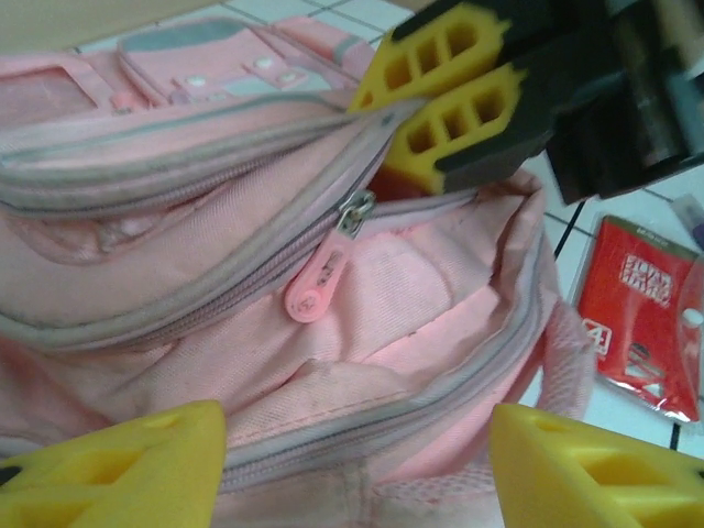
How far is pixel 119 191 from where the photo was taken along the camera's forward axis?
12.6 cm

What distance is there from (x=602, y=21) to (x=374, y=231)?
0.09 meters

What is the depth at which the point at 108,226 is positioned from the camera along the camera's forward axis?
134 millimetres

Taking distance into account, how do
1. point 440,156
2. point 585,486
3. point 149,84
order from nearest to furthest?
1. point 585,486
2. point 440,156
3. point 149,84

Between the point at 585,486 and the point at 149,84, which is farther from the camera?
the point at 149,84

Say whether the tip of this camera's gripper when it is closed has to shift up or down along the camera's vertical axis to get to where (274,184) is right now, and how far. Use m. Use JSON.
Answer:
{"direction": "up", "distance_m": 0.060}

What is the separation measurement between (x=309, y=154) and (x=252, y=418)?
0.08 meters

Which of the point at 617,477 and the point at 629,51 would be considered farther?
the point at 629,51

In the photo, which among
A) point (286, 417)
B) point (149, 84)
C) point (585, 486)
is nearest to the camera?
point (585, 486)

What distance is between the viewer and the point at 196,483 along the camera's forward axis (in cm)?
7.6

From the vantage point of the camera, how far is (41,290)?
0.445 feet

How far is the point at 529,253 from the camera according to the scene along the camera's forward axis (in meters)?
0.18

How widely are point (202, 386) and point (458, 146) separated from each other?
113 millimetres

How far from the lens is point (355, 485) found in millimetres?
130

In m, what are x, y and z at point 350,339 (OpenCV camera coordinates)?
(0.000, 0.023, 0.136)

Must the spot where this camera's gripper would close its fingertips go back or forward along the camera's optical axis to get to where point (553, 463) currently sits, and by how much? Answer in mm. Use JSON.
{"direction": "back", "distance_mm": 26}

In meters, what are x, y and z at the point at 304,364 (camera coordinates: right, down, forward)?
(-0.014, 0.029, 0.130)

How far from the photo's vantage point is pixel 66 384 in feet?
0.48

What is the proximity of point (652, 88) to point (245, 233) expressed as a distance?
128mm

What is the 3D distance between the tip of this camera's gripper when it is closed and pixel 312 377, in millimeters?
35

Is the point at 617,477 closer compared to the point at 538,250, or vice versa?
the point at 617,477

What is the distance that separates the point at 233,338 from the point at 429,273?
69 mm

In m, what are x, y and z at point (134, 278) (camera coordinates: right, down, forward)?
(-0.065, 0.004, 0.131)

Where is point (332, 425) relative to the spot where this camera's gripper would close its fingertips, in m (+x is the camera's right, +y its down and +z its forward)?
(-0.006, 0.012, 0.032)

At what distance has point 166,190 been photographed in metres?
0.13

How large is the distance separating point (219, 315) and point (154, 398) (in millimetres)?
33

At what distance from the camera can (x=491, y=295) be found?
0.17 meters
